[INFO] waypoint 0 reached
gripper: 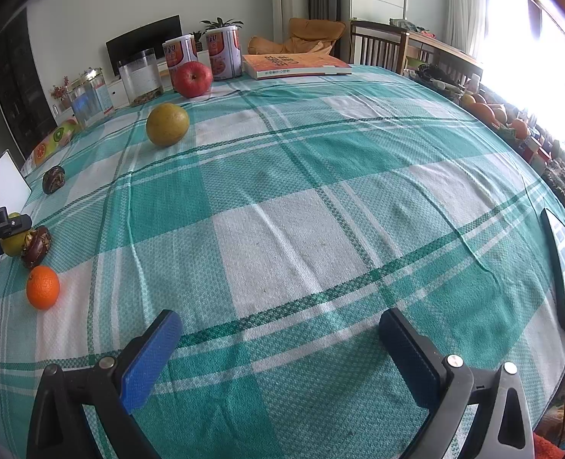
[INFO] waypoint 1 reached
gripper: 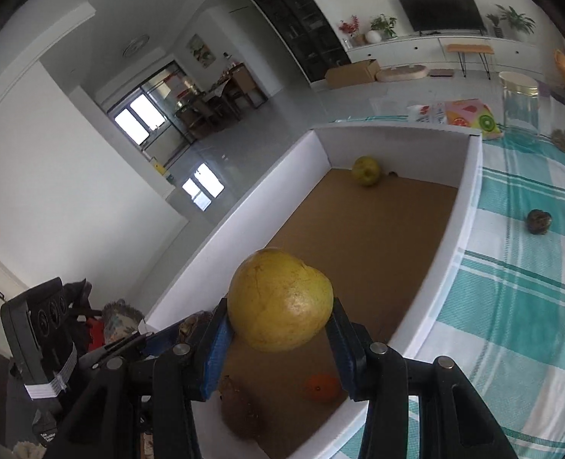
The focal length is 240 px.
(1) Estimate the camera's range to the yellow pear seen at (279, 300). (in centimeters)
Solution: 8.8 centimeters.
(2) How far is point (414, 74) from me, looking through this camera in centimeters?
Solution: 171.8 centimeters.
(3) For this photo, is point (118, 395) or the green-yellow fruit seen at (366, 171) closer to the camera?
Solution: Point (118, 395).
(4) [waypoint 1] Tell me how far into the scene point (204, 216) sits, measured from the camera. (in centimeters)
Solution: 208.6 centimeters.
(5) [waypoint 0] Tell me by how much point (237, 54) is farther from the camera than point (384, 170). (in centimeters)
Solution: 19.5 centimeters.
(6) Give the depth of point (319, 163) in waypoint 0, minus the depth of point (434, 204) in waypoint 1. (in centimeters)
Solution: -9.8 centimeters.
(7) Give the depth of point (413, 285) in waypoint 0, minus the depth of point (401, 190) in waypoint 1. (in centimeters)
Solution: -22.2 centimeters.
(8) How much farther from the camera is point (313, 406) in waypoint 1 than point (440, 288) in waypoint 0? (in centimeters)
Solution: 9.0 centimeters.
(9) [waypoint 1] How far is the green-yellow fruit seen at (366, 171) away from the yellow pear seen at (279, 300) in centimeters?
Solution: 32.9 centimeters.
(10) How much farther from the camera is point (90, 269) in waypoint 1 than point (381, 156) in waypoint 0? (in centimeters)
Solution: 127.6 centimeters.
